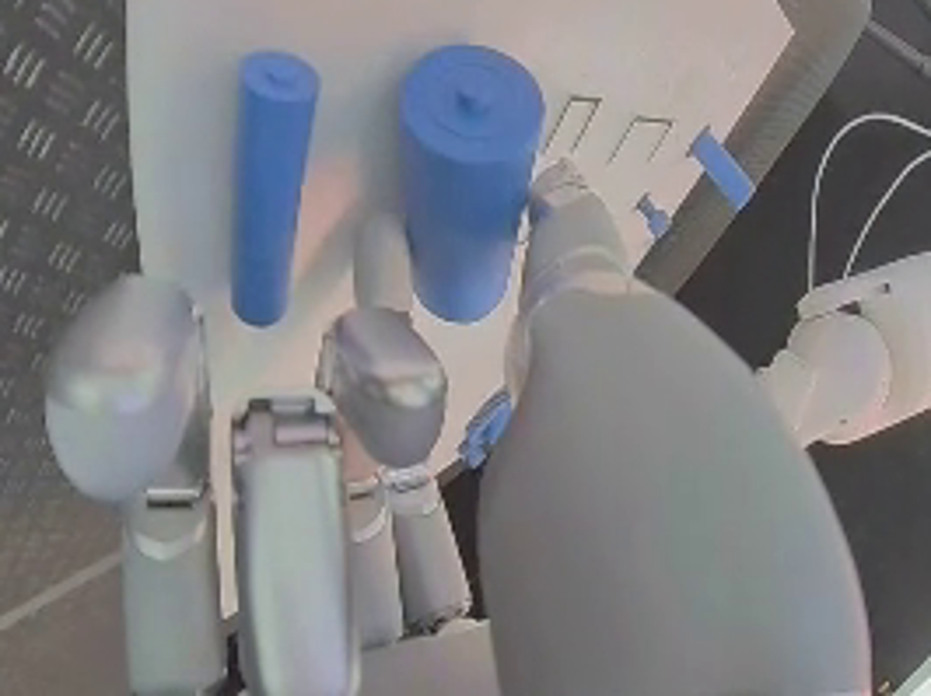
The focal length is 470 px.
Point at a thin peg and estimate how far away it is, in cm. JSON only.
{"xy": [267, 183], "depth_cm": 8.0}
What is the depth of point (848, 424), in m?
0.31
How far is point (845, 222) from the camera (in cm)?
62.5
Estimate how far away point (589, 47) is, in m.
0.14
